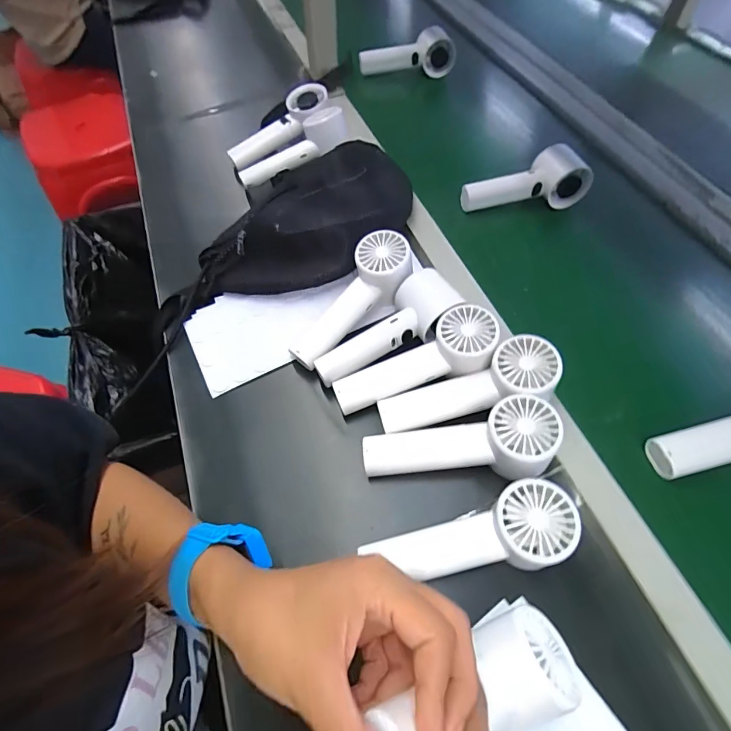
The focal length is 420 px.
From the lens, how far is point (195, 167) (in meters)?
0.748

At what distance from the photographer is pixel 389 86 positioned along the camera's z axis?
0.729 meters

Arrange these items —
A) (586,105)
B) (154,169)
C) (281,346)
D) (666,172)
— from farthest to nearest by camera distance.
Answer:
1. (154,169)
2. (586,105)
3. (666,172)
4. (281,346)

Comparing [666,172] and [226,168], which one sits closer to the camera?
[666,172]

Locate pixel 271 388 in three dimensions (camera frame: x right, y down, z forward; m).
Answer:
(-0.093, 0.022, 0.419)

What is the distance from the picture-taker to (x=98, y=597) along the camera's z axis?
0.211 meters

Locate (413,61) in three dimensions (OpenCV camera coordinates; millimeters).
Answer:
(81, -513, 701)

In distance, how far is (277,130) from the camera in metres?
0.582

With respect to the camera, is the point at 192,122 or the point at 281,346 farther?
the point at 192,122

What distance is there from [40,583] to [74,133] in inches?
58.69

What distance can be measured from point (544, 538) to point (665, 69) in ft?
3.210

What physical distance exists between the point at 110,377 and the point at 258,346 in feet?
0.968

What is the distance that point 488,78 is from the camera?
707mm

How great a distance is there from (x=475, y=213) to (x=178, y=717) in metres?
0.537

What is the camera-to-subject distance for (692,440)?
35.0 centimetres

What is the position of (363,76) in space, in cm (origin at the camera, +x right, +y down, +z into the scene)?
(-0.3, -50.2, 72.3)

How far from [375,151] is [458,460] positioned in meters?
0.389

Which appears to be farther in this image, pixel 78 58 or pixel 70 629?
pixel 78 58

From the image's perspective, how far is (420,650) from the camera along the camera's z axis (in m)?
0.177

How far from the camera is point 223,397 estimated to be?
0.412 meters

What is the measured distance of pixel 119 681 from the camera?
0.203m

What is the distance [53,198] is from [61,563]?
134.7cm

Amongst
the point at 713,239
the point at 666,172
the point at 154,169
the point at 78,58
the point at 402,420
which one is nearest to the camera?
the point at 402,420
